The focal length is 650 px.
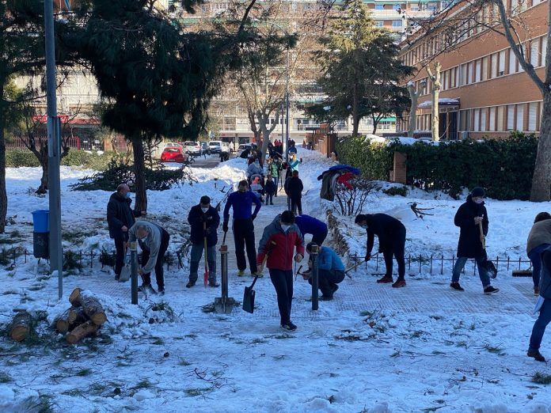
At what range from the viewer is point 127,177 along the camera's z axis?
76.2 ft

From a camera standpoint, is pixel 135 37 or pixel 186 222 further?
pixel 186 222

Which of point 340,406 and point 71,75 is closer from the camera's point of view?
point 340,406

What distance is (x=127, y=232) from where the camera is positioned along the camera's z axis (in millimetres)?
10859

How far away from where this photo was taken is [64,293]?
30.8 feet

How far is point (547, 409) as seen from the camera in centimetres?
536

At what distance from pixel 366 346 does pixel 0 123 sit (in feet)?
30.0

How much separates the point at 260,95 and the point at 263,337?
4287cm

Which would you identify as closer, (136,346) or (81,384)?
(81,384)

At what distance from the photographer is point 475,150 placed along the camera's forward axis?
2116 cm

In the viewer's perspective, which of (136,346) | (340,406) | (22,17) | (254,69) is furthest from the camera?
(254,69)

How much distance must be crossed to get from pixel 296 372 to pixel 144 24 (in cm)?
1090

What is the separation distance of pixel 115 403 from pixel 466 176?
17724mm

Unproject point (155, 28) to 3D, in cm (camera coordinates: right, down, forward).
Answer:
(-270, -401, 1460)

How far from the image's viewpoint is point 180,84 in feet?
48.9

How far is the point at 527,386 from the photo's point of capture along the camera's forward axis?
601 cm

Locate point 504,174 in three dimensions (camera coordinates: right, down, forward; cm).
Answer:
(752, -105, 2125)

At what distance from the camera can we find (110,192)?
22.0 m

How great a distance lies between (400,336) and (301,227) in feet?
11.2

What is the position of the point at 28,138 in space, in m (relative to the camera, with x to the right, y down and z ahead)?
(-8.79, -2.43, 23.02)

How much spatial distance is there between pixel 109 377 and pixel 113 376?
0.04 meters

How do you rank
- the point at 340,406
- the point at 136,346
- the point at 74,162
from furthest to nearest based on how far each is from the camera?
the point at 74,162, the point at 136,346, the point at 340,406

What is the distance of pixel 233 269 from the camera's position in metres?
12.6
